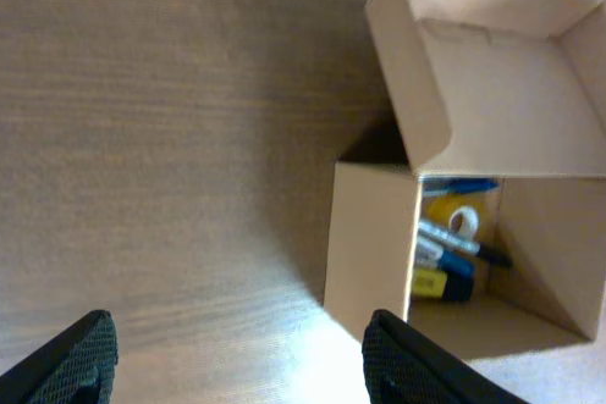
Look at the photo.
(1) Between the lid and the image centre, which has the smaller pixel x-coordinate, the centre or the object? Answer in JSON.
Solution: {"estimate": "the centre"}
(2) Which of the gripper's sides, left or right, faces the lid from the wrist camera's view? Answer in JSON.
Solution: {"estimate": "right"}
